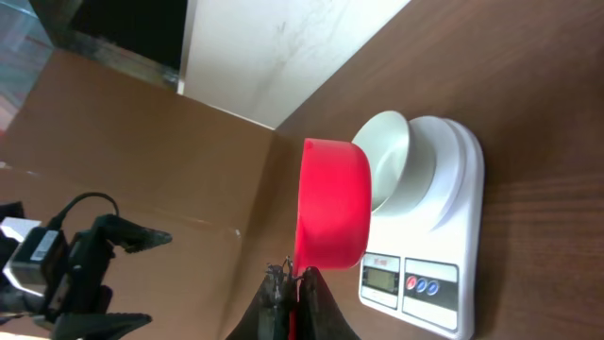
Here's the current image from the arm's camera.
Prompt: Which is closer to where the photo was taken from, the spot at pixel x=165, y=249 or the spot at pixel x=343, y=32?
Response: the spot at pixel x=343, y=32

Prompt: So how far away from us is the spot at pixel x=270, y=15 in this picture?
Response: 26.3in

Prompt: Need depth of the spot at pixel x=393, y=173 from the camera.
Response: 14.2in

